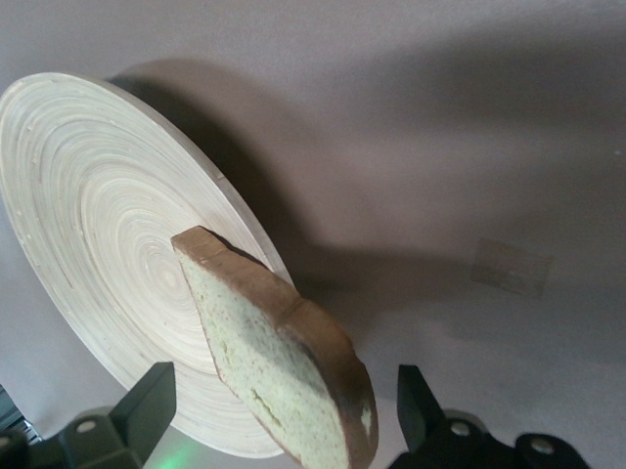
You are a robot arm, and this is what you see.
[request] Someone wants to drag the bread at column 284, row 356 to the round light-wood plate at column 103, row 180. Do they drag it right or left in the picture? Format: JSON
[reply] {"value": "left"}
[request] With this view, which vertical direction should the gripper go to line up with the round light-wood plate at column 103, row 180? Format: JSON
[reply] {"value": "up"}
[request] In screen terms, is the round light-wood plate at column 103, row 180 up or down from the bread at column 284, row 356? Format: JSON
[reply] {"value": "up"}
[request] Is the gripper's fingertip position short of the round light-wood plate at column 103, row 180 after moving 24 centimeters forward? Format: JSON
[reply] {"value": false}
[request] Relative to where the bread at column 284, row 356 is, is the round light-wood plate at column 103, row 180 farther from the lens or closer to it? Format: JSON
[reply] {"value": "farther"}
